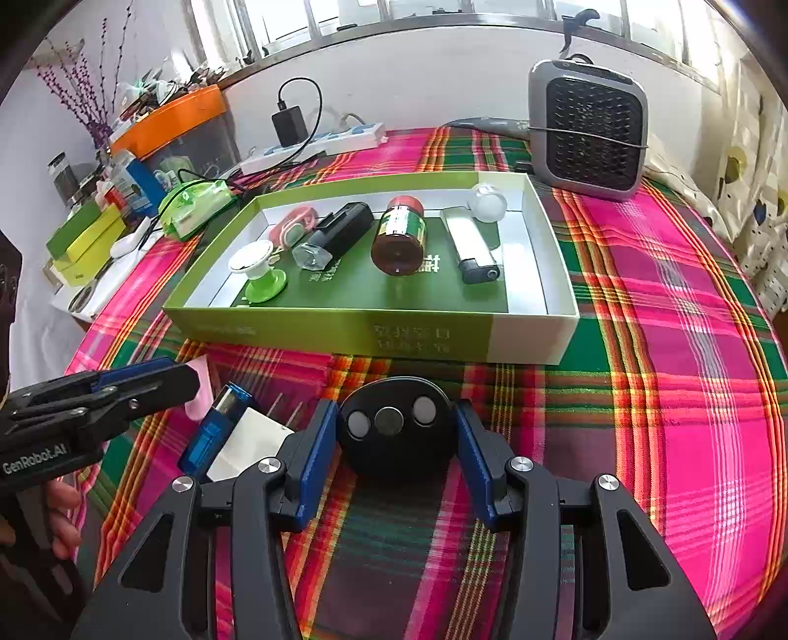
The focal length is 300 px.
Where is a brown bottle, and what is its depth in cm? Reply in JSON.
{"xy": [400, 239], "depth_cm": 16.6}
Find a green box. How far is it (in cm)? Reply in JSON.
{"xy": [535, 278], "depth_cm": 16.8}
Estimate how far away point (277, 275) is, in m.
0.202
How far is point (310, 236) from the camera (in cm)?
19.9
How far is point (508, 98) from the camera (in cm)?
36.6
